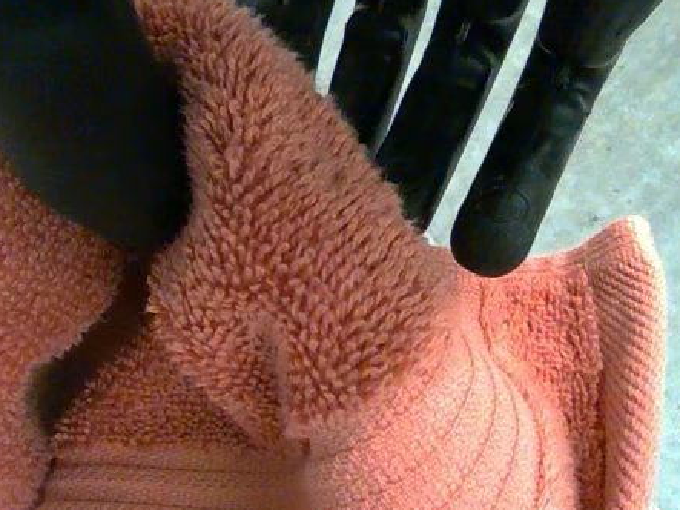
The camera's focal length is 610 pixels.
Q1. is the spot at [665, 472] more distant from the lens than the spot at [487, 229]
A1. yes

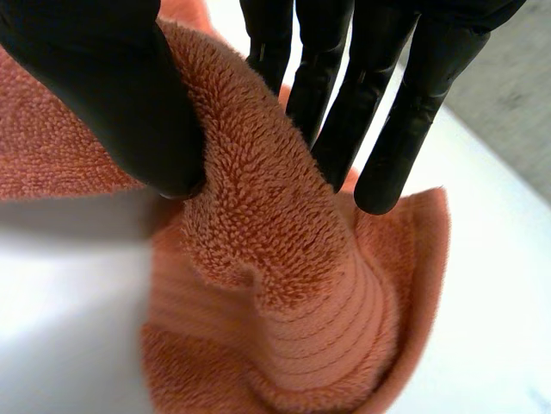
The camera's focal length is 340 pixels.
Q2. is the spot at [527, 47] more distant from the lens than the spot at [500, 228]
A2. yes

